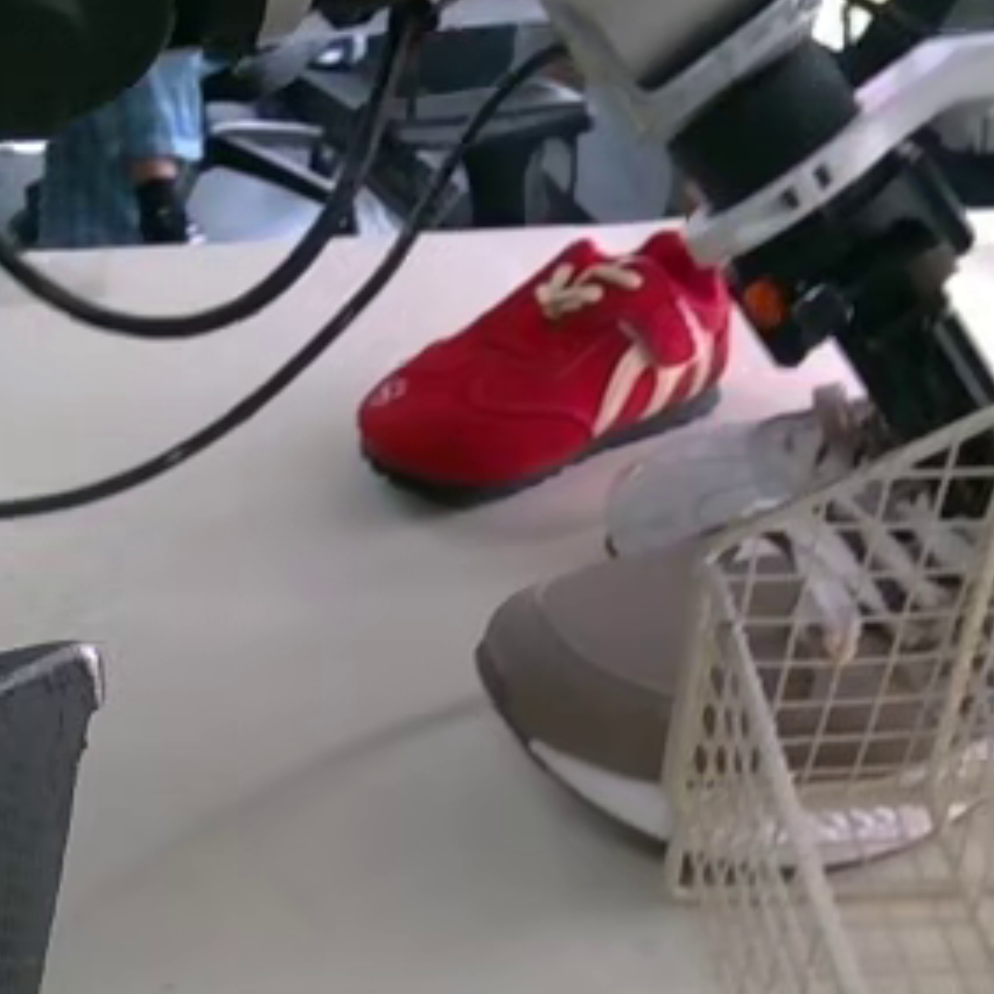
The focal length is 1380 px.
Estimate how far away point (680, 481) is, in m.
0.451
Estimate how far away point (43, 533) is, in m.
0.480
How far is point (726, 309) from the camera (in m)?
0.528
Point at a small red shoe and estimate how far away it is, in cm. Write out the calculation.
Pixel: (596, 358)
Endpoints: (514, 295), (580, 458)
Span in pixels = √((580 - 514)² + (458 - 295)²) = 176 px
Real span ≈ 6.8 cm
Distance from the camera = focal length × real span / span in pixels = 1380 × 6.8 / 176 = 53.3 cm
